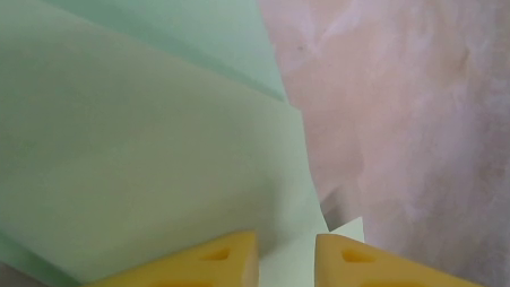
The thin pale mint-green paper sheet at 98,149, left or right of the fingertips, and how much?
left by 0.03 m
